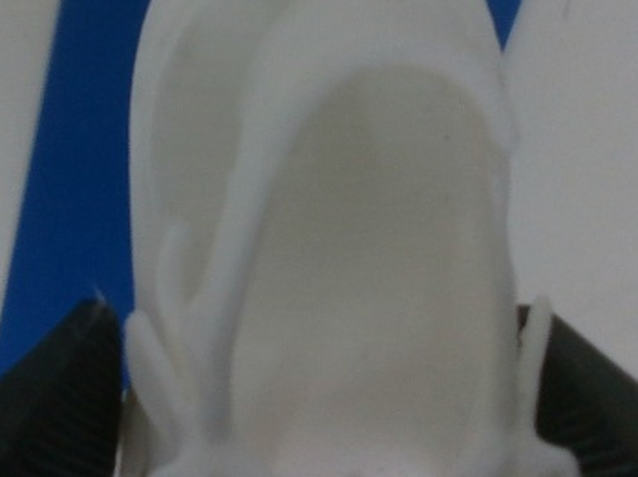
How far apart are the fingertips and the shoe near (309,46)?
76 mm, roughly.
